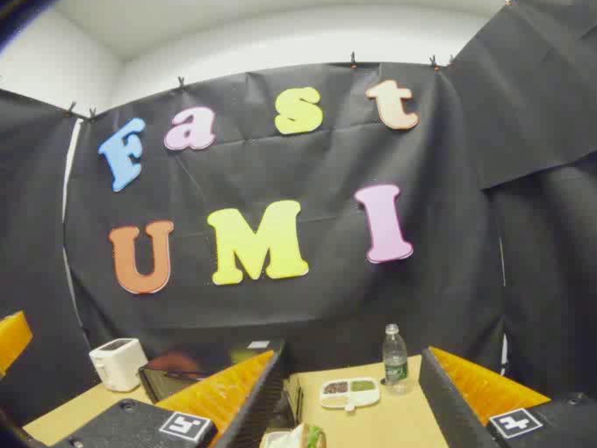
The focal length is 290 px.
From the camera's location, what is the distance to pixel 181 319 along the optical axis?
3.243 ft

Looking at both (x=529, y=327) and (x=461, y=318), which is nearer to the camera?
(x=529, y=327)

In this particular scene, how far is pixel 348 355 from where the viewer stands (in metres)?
0.911

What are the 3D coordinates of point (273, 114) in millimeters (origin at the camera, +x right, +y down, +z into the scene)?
(-113, -500, 1070)

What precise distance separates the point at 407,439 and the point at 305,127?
115.3 cm

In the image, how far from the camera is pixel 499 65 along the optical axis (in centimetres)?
64.9

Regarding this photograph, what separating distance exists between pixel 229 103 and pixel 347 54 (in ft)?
2.015

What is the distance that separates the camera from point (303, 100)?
1.071 meters

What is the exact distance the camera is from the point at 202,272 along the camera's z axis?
1.011 m

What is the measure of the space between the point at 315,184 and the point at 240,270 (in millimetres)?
446

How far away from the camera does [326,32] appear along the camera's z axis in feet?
3.906

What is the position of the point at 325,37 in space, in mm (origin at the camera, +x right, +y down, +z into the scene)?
(91, -1114, 1176)

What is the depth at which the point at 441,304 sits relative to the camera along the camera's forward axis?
0.892 m

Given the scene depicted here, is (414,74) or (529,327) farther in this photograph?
(414,74)

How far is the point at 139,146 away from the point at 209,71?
536mm

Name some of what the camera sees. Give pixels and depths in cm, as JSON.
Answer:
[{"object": "oven", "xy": [187, 373], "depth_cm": 50.7}, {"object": "small bottle", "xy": [394, 357], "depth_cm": 60.8}, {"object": "white compartment dish", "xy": [349, 393], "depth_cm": 62.9}]

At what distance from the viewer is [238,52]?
1.204m

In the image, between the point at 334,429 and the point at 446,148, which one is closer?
the point at 334,429
